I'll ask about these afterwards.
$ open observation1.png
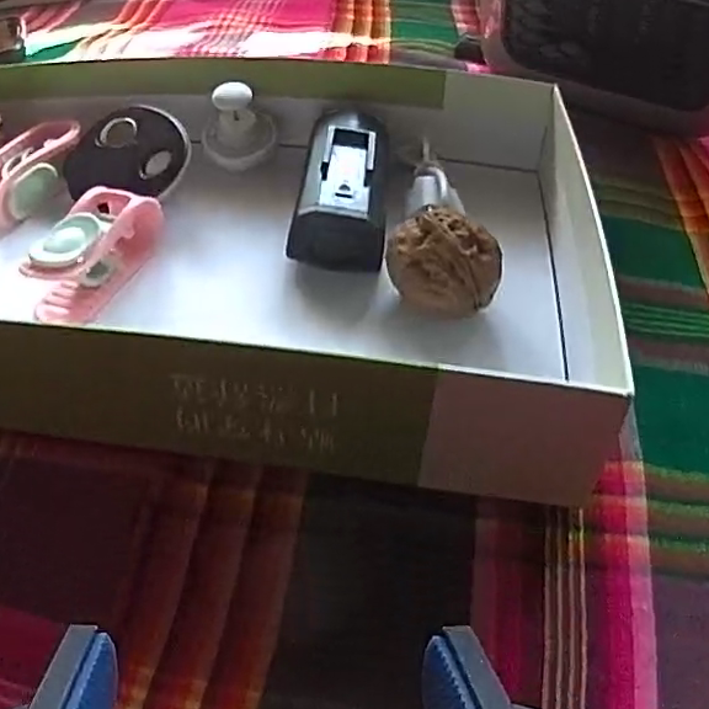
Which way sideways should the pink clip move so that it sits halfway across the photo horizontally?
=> Right
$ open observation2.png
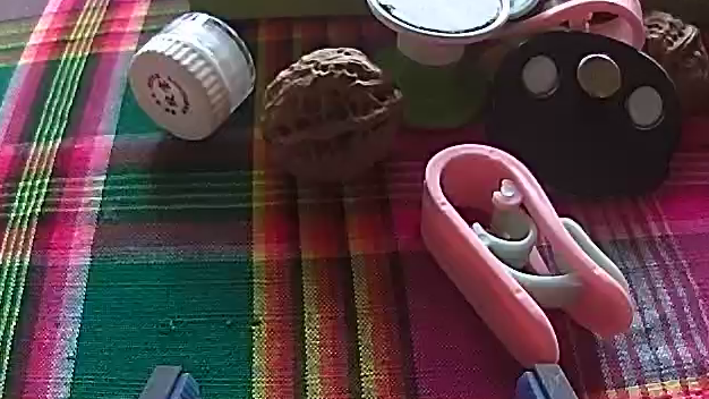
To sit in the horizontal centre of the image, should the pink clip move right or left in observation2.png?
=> Left
